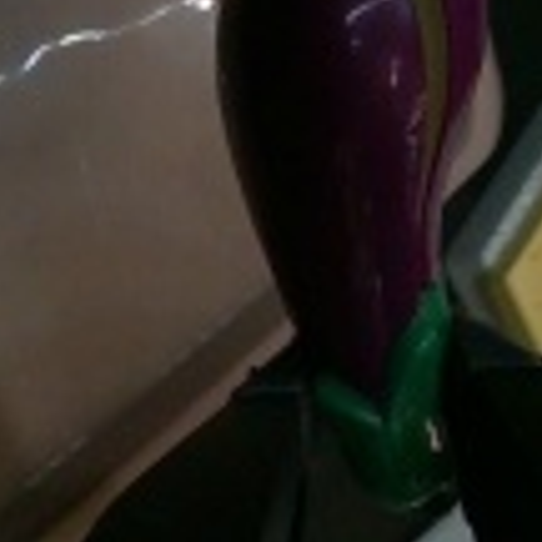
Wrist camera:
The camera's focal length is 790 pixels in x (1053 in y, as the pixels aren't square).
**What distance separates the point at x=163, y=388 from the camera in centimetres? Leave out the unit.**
20.9

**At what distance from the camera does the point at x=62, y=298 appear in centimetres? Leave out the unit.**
20.0

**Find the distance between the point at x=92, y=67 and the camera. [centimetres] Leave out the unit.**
20.4

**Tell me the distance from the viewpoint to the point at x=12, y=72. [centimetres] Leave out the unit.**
19.6

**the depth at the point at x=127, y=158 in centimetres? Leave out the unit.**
20.7

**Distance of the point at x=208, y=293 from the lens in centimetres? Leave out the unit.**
21.5

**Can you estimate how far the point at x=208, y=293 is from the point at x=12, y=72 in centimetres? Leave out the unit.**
6.4

